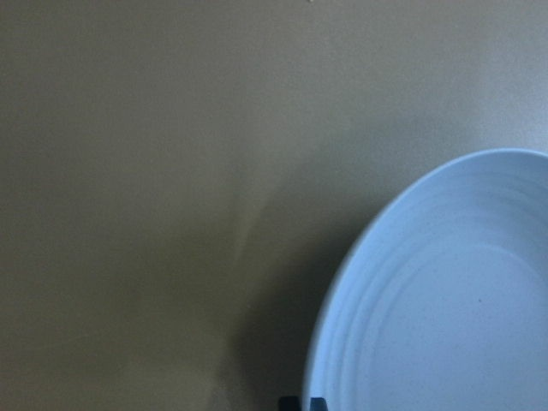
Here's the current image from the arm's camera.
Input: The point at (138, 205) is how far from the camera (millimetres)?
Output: approx. 174 mm
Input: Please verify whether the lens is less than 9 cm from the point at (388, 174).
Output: no
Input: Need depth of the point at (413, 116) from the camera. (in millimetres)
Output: approx. 226 mm
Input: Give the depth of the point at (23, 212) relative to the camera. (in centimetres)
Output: approx. 15.9 cm
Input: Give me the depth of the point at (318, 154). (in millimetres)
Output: approx. 204 mm
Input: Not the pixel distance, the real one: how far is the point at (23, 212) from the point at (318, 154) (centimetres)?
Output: approx. 13.5 cm
